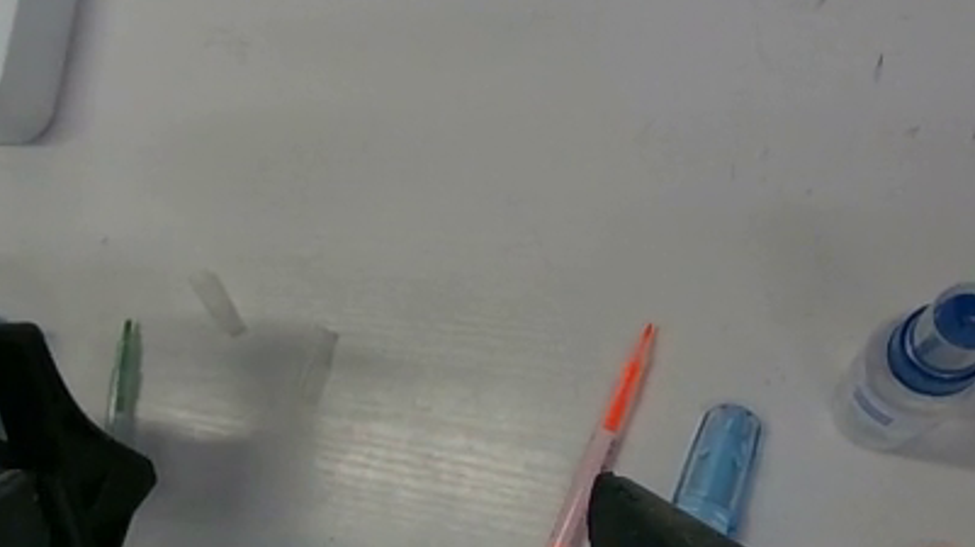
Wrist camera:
| the blue cap at x=927, y=368 lateral offset from jaws (centimetres; positive means right) | 15 |
| the blue cap at x=927, y=368 distance along gripper axis (centimetres) | 8 |
